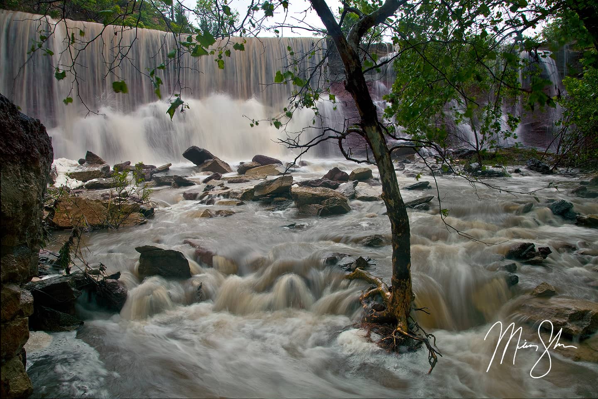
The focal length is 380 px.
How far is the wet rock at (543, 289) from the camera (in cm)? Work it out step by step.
Edges: (531, 292), (556, 292)
True size ≈ 29.3 cm
Apparent size = 556 - 531 = 25 px
Depth = focal length * true size / apparent size = 380 * 29.3 / 25 = 445.4 cm
